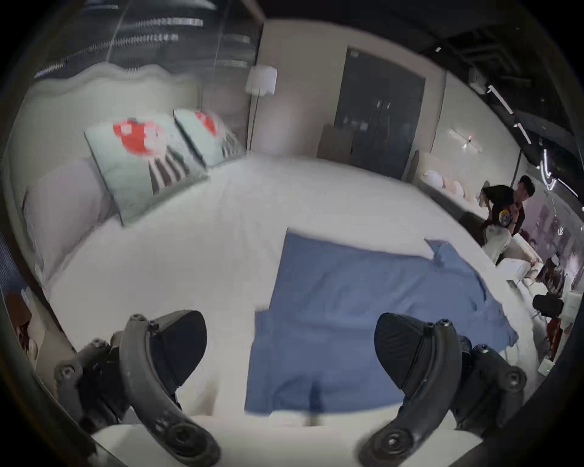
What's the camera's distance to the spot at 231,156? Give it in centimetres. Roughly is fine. ~91 centimetres
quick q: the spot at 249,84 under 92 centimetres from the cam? No
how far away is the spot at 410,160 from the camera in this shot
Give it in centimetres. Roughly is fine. ~245 centimetres
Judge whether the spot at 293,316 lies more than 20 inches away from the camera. No
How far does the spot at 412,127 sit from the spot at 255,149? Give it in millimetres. ~2744 millimetres
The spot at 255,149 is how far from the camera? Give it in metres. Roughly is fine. ~2.59 metres
